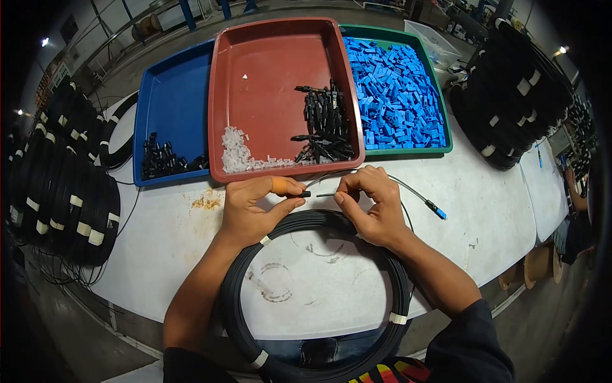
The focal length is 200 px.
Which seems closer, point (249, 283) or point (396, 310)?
point (396, 310)

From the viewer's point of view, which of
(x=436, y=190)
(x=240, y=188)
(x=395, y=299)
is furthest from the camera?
(x=436, y=190)

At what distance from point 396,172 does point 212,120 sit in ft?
1.163

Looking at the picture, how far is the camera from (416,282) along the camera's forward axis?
261mm

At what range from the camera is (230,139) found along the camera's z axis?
343 millimetres

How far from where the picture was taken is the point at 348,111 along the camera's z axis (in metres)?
0.330

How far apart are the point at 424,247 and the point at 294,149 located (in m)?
0.281

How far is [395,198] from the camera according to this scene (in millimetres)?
221

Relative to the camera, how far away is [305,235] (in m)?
0.316

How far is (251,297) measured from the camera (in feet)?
0.910

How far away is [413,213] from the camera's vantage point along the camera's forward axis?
1.056 ft

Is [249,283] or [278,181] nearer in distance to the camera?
[278,181]

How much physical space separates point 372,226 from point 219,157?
0.272 metres

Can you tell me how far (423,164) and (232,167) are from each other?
1.247 feet

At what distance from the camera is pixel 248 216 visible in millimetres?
231

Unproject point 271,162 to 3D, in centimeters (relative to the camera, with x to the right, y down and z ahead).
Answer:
(-6.0, -5.7, 35.6)

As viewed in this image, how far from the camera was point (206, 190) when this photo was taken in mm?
343

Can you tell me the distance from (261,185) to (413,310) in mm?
317

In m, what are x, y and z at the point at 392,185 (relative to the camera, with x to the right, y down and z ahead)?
(0.111, -0.010, 0.229)

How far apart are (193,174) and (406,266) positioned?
15.70 inches

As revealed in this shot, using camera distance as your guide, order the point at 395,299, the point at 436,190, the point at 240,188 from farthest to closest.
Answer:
the point at 436,190
the point at 395,299
the point at 240,188

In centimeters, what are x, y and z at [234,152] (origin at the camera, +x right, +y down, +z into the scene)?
(-13.1, -7.6, 34.4)

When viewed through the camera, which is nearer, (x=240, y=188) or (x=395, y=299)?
(x=240, y=188)
